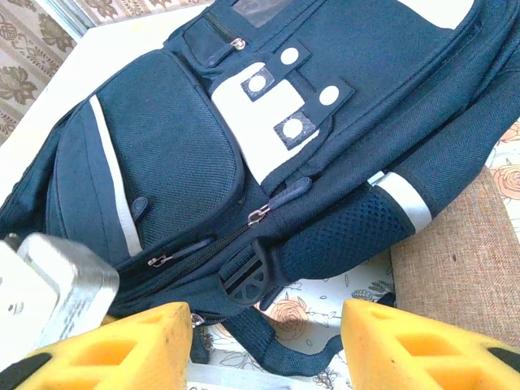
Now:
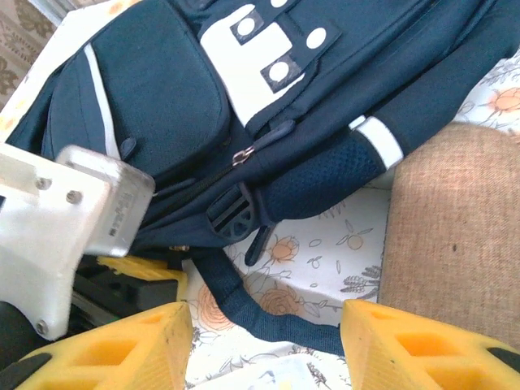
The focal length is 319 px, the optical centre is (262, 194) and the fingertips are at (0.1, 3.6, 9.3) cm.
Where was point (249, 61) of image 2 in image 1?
[261, 117]
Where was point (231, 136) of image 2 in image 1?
[247, 195]
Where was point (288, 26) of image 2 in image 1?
[299, 83]
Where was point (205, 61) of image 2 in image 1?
[217, 117]
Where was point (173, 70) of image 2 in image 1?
[183, 125]
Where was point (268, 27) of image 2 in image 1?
[279, 84]
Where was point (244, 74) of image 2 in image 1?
[257, 130]
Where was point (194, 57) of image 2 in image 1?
[204, 112]
